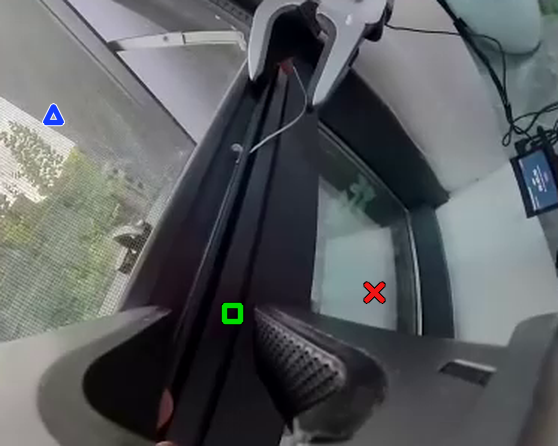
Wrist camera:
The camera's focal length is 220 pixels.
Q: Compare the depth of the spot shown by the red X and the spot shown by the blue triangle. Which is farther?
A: the spot shown by the red X
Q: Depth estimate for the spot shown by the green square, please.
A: 117 mm
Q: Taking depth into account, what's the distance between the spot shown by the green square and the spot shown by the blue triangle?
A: 493 mm
